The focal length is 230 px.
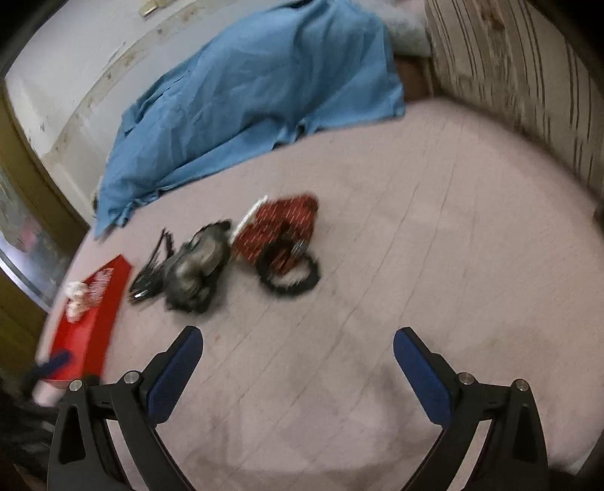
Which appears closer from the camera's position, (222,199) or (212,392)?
(212,392)

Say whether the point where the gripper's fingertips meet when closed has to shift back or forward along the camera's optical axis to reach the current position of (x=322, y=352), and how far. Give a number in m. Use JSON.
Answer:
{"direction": "forward", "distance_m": 0.024}

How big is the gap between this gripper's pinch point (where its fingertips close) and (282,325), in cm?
5.5

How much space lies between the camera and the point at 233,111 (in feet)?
1.394

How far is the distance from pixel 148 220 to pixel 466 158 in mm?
627

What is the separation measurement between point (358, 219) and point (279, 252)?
8.5 centimetres

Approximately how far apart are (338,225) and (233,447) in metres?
0.219

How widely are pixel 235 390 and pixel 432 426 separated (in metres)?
0.140

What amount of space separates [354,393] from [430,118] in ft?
1.510

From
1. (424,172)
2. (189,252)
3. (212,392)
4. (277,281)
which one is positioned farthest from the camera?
(424,172)

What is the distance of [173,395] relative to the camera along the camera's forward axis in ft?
0.232

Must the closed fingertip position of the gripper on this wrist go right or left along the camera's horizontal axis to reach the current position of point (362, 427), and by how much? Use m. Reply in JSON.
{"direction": "right", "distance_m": 0.038}

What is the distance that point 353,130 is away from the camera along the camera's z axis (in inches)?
14.61

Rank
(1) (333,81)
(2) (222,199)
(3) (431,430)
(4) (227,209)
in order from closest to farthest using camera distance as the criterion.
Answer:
(3) (431,430) → (4) (227,209) → (2) (222,199) → (1) (333,81)

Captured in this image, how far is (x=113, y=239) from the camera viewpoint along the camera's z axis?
1.633 feet

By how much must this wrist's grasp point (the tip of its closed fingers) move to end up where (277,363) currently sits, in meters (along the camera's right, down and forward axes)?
(-0.017, 0.039, 0.030)

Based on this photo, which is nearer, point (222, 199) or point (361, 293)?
point (361, 293)

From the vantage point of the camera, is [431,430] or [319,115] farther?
[319,115]

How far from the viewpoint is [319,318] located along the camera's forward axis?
17.2cm

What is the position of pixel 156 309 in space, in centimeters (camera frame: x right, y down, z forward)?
(-17.7, 6.1, 24.7)

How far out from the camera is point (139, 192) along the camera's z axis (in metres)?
0.552

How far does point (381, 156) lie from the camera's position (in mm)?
286

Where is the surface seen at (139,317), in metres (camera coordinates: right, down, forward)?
(-0.211, 0.075, 0.250)

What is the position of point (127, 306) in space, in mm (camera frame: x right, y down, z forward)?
(-257, 68, 275)

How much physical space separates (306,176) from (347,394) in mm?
276

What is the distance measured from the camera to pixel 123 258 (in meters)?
0.322

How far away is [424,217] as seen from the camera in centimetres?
19.4
